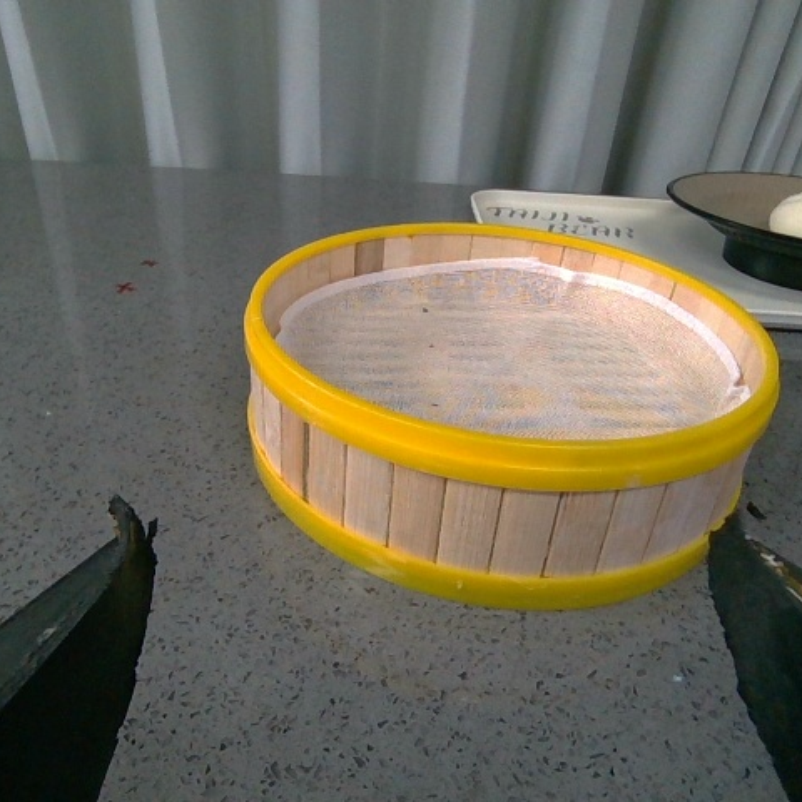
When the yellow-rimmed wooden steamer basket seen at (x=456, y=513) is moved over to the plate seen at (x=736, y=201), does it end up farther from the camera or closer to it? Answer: farther
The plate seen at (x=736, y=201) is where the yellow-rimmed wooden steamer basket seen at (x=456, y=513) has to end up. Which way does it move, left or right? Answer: right
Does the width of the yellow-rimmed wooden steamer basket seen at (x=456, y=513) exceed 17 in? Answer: no
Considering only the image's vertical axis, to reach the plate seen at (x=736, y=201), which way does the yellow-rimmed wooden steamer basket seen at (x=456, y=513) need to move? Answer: up
